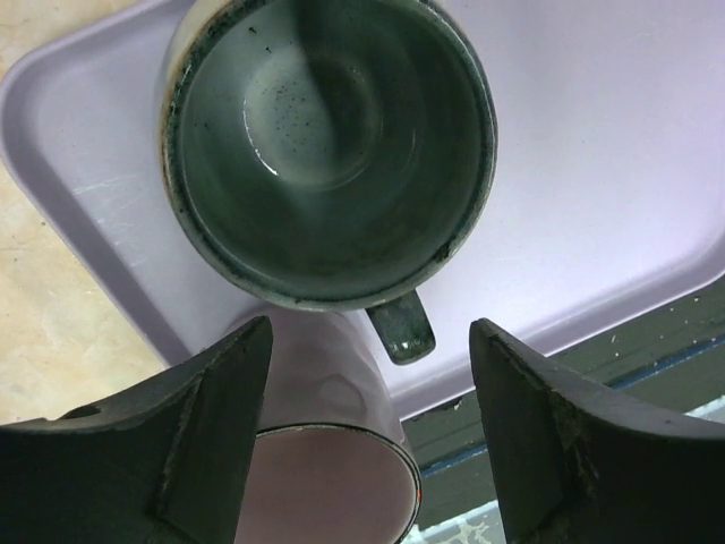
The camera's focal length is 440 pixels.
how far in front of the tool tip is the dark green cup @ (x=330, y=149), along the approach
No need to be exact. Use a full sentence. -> Measured along the approach axis, the fingertips are short of the dark green cup @ (x=330, y=149) by 3 inches.
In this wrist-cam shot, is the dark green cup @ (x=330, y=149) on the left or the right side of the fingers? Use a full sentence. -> Relative to my fingers, the dark green cup @ (x=330, y=149) is on my left.
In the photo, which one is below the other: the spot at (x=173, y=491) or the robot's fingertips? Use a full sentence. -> In the photo, the spot at (x=173, y=491) is below the robot's fingertips.
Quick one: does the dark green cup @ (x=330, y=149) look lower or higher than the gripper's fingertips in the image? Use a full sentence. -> The dark green cup @ (x=330, y=149) is higher in the image.
